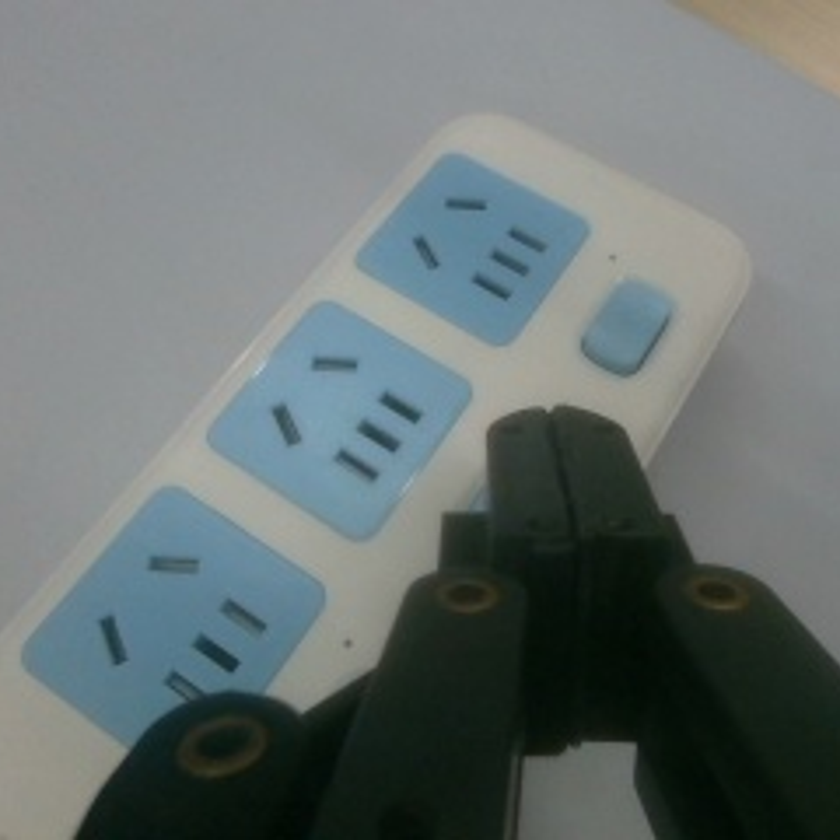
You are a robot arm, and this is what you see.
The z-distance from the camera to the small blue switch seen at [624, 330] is 14.0 cm.
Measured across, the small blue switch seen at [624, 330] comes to 1.2 cm.
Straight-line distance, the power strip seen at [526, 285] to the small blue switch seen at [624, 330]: 2.1 cm.
